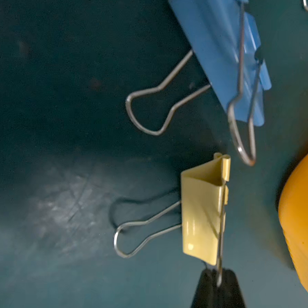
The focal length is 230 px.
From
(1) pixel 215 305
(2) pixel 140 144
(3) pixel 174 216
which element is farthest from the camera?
(3) pixel 174 216

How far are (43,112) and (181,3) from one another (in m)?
0.054

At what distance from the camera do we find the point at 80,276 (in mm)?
120

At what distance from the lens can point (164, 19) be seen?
80 millimetres

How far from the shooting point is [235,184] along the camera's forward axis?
12.8cm

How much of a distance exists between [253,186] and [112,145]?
0.090 metres

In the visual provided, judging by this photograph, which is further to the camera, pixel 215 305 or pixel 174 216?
pixel 174 216

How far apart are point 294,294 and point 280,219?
0.664ft

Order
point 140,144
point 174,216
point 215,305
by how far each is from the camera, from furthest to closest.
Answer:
point 174,216, point 140,144, point 215,305

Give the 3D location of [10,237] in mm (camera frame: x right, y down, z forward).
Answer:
(-49, 28, 100)

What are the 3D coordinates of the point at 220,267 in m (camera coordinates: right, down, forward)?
(0.028, 0.046, 0.094)

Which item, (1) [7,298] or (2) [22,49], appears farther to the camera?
(1) [7,298]

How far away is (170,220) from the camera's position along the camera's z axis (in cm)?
12.4

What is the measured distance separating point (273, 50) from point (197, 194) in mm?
71

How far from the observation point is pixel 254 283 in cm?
19.8

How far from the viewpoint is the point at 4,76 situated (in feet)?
0.251

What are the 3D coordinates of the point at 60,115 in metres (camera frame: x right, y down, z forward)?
(-0.028, -0.012, 0.085)

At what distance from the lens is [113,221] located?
0.367ft

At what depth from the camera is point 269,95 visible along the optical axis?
107 mm

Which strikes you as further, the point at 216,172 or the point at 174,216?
the point at 174,216

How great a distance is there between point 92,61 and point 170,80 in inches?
1.05

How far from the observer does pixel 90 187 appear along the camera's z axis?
0.100m

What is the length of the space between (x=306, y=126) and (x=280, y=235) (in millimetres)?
98
